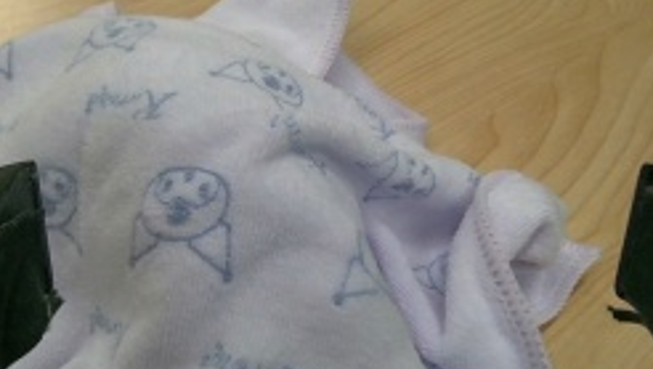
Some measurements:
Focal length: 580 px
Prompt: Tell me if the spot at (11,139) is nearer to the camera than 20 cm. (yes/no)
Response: Yes.

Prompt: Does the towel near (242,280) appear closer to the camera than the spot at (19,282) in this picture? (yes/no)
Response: No.

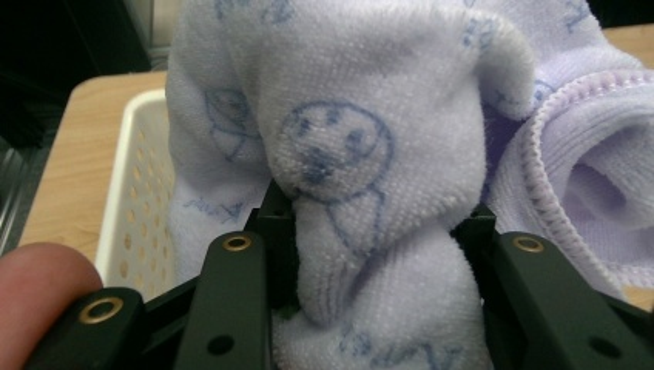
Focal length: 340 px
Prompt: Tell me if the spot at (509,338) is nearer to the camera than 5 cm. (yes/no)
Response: No.

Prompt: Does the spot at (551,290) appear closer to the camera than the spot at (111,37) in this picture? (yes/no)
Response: Yes.

